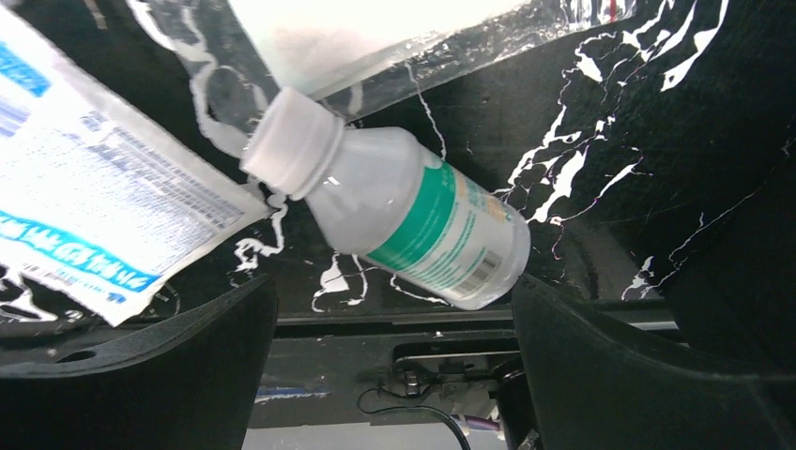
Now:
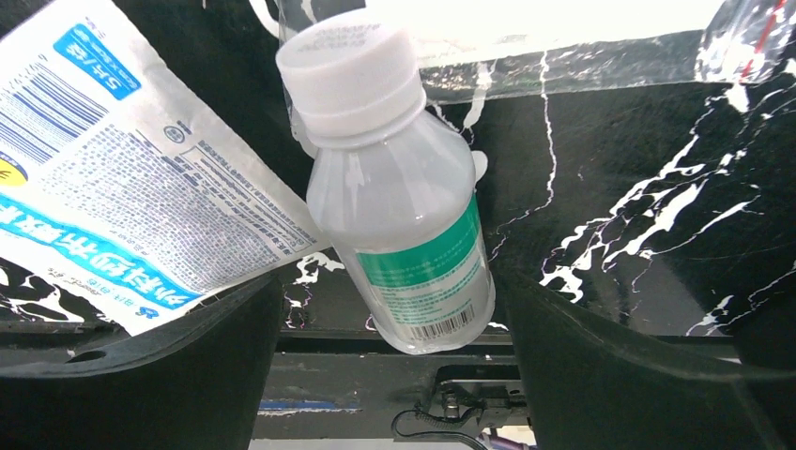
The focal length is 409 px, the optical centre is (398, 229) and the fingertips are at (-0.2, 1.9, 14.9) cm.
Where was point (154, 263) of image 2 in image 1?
[111, 249]
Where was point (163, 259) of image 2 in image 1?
[118, 243]
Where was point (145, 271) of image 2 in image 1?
[106, 256]
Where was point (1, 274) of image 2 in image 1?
out of view
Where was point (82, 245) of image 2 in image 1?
[46, 237]
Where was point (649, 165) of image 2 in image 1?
[530, 136]
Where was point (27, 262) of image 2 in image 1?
[5, 260]
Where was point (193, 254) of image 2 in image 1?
[142, 236]
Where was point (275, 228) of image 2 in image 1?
[203, 203]
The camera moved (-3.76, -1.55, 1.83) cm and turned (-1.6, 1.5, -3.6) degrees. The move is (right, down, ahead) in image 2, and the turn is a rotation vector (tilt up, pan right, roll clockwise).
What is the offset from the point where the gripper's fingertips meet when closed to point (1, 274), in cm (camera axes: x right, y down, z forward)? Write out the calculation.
Match in image 1: out of view, so can't triangulate
Estimated depth ~ 16.4 cm
Right of the camera ~ -16.2 cm
Down from the camera ~ 1.8 cm
From the fingertips = (right, down, depth) - fingertips = (-16.2, 1.8, 16.4) - (-0.2, 1.9, 14.9) = (-16.0, -0.1, 1.5) cm
Would the fingertips close on that exact spot? no
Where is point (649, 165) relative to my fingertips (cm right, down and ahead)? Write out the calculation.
Match in image 1: (530, 136)
Lens distortion: small
Corrected for the turn = (530, 136) rotated by (1.6, -1.5, 3.6) degrees = (525, 133)
Disparity in x = 525 - 649 = -124 px
Pixels from centre = 525 - 398 = 127 px
Depth = (focal length * move right - pixels from centre * move ahead) / disparity = (409 * (-3.76) - 127 * 1.83) / (-124) = (-1537.84 - 232.41) / (-124) = -1770.25 / (-124) = 14.3 cm
Right of the camera = (x - centre x) * depth / focal length = (649 - 398) * 14.3 / 409 = 8.8 cm
Down from the camera = (y - centre y) * depth / focal length = (165 - 229) * 14.3 / 409 = -2.2 cm
From the fingertips = (right, down, depth) - fingertips = (8.8, -2.2, 14.3) - (-0.2, 1.9, 14.9) = (9.0, -4.1, -0.6) cm
Would the fingertips close on that exact spot? no
